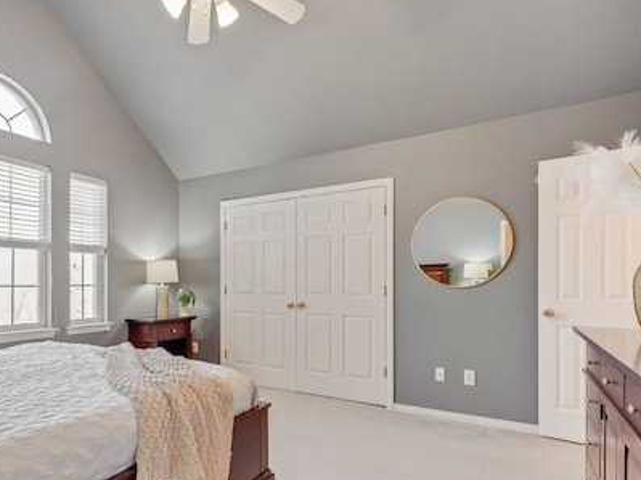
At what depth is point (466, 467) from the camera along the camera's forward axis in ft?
9.07

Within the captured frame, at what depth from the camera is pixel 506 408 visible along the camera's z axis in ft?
11.8

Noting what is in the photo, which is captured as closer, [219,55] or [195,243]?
[219,55]

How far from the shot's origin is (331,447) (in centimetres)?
300

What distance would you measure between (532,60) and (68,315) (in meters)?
4.32

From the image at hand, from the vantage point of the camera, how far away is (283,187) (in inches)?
187

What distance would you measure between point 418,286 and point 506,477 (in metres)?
1.68

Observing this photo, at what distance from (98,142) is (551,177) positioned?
4.01 m

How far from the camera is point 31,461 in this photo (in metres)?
1.14

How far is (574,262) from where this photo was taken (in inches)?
133

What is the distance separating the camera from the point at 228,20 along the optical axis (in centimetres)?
243

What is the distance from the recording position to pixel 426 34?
11.3 feet

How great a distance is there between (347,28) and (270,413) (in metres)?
3.12

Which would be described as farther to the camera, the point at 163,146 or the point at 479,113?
the point at 163,146

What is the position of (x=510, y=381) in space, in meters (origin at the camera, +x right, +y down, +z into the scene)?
(1.43, 1.10, 3.60)

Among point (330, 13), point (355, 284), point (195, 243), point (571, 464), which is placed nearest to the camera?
point (571, 464)

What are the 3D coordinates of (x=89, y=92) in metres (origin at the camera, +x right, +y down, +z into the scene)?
(-2.31, -1.46, 4.29)

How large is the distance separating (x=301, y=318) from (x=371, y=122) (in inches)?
77.7

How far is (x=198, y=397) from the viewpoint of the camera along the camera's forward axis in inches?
68.7

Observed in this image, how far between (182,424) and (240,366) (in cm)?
335

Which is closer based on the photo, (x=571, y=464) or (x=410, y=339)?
(x=571, y=464)

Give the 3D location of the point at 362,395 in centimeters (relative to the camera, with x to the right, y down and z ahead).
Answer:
(37, 146, 413)

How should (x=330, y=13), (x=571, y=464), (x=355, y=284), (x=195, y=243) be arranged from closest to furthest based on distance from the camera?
(x=571, y=464) → (x=330, y=13) → (x=355, y=284) → (x=195, y=243)
